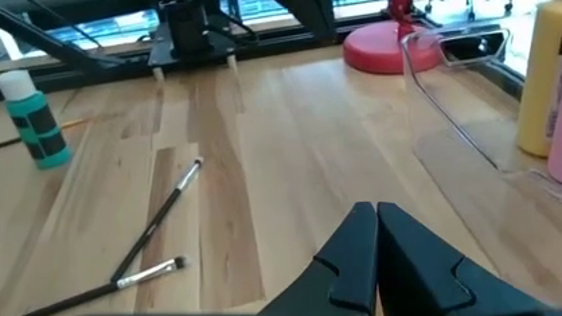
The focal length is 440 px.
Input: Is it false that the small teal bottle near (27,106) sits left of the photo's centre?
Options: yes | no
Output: no
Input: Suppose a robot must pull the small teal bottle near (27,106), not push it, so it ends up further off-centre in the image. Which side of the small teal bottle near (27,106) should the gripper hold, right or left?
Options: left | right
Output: left
